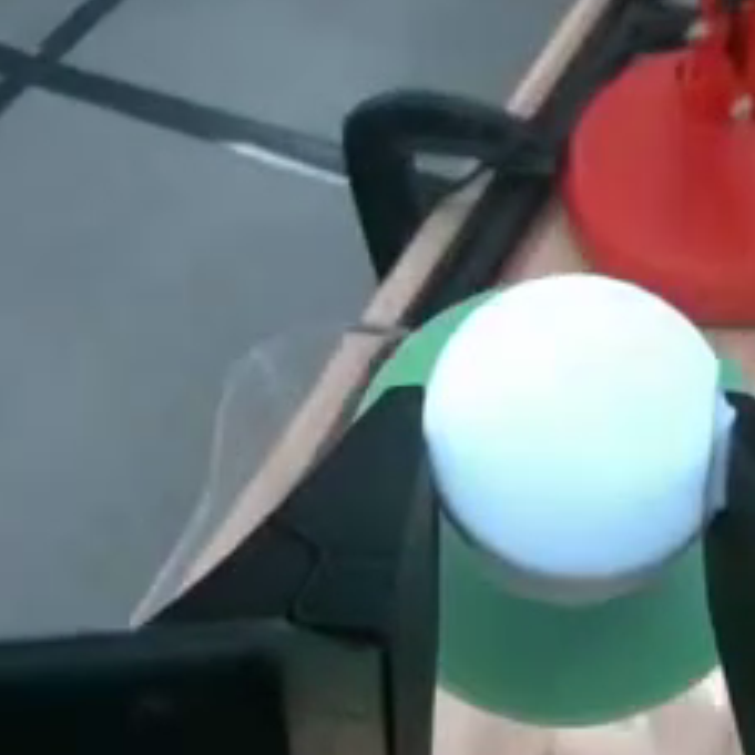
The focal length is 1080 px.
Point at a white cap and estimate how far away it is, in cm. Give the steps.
Location: (580, 410)
Endpoints: (466, 318), (689, 541)
Size in pixels = sqrt((689 - 466)**2 + (541 - 318)**2) = 315 px
Real size ~ 2.7 cm
Distance from the camera = focal length * real size / size in pixels = 1080 * 2.7 / 315 = 9.3 cm
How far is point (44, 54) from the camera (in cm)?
194.6
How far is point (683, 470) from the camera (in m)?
0.091
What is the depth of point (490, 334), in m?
0.094
